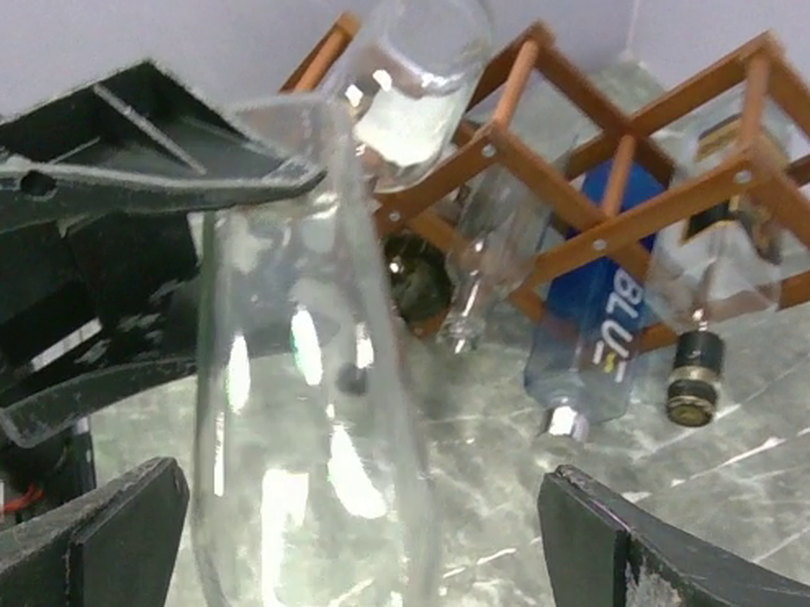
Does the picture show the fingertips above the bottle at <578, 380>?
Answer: No.
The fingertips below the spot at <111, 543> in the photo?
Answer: No.
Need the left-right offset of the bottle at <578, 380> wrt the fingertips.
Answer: My estimate is 13.6 centimeters right.
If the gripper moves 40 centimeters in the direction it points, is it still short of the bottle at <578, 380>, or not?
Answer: no
